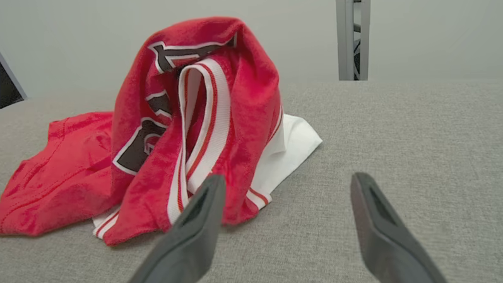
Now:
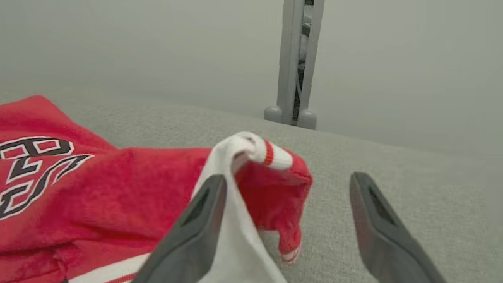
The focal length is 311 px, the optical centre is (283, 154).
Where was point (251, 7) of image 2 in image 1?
[308, 5]
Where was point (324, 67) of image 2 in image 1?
[379, 42]
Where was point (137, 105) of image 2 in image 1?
hidden
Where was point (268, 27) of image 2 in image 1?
[324, 18]
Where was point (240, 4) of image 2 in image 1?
[298, 4]
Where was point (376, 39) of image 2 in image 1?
[423, 5]
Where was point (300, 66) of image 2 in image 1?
[357, 47]
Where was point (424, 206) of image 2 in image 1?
out of view
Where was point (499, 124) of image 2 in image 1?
out of view
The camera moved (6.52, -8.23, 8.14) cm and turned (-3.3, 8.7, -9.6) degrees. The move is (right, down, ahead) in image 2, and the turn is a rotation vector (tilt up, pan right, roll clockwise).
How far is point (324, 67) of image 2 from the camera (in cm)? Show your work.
In image 1: (379, 42)
Lens distortion: small
Corrected for the turn = (379, 42) rotated by (3.3, -8.7, 9.6) degrees = (349, 40)
Parallax in y = 40 − 67 = -27 px
Pixels from centre = 40 − 154 = -114 px
Depth = (focal length × move down − pixels from centre × move ahead) / parallax = (311 × (-8.23) − (-114) × 8.14) / (-27) = (-2559.53 − (-927.96)) / (-27) = -1631.57 / (-27) = 60.4 cm
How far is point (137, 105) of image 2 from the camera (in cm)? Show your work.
In image 1: hidden, so can't triangulate
Estimated depth ≈ 35.8 cm
